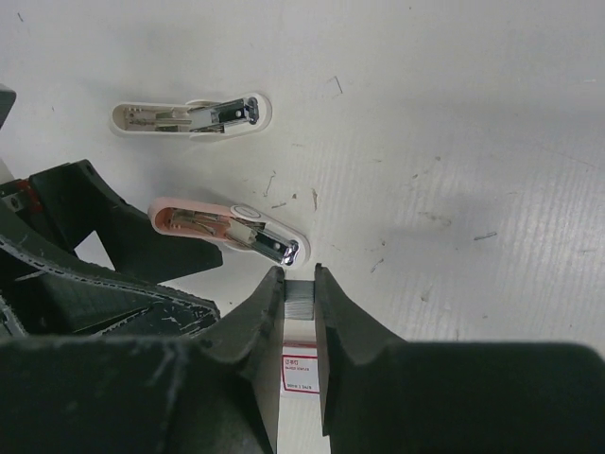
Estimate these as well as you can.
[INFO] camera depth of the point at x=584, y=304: 19.5 cm.
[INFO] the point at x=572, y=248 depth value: 19.5 cm.
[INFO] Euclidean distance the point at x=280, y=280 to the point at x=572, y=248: 16.8 cm.
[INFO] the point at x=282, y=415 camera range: 29.1 cm.
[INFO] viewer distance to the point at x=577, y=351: 3.4 cm.
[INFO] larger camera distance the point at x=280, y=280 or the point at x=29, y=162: The point at x=29, y=162.
